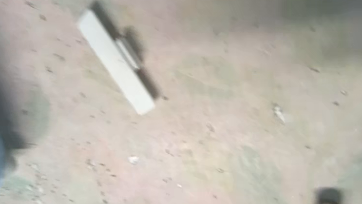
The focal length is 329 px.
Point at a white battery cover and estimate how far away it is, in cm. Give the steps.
Pixel: (117, 61)
Edge pixels: (85, 11), (152, 108)
Size in the image = sqrt((152 - 85)^2 + (108 - 11)^2) = 118 px
Physical size ≈ 6.0 cm
Distance from the camera = focal length * physical size / size in the image = 329 * 6.0 / 118 = 16.7 cm
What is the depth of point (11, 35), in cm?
19.6
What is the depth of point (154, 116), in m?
0.19
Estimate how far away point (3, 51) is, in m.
0.20
